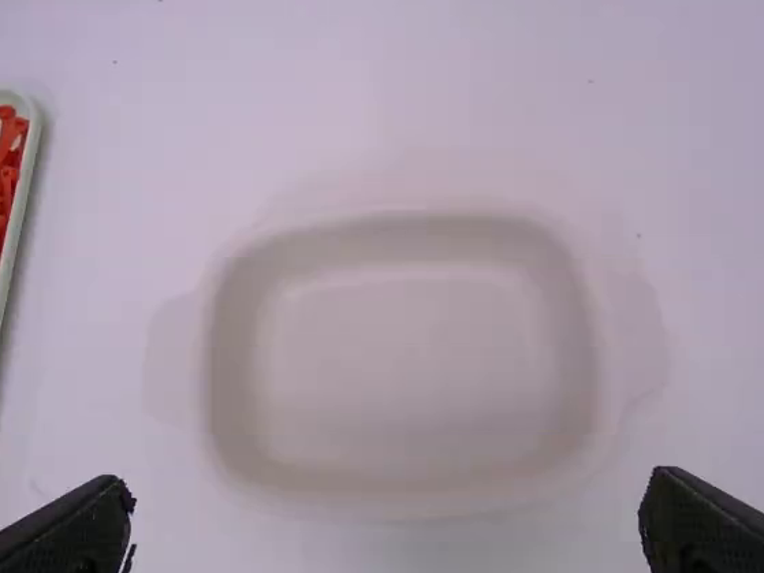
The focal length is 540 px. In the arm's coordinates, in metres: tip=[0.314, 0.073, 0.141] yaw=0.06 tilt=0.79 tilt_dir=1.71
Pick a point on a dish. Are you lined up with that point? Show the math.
Dish: at (403, 357)
Going straight down, the gripper lands at: (417, 498)
Error right in the picture ~ -0.006 m
Error up in the picture ~ 0.069 m
Picture right, in the arm's axes = (cos(yaw), sin(yaw)) = (cos(0.06), sin(0.06)) = (0.998, 0.060)
Picture up, in the arm's axes = (-sin(yaw), cos(yaw)) = (-0.060, 0.998)
Move = error right * picture right + error up * picture up = -0.006 * (0.998, 0.060) + 0.069 * (-0.060, 0.998) = (-0.010, 0.069) m
Target = tip + move = (0.314, 0.073) + (-0.010, 0.069) = (0.304, 0.142) m
Length of the move = sqrt((-0.010)**2 + 0.069**2) = 0.070 m
Lined up (within 0.02 m)? 0.070 >= 0.02, so no
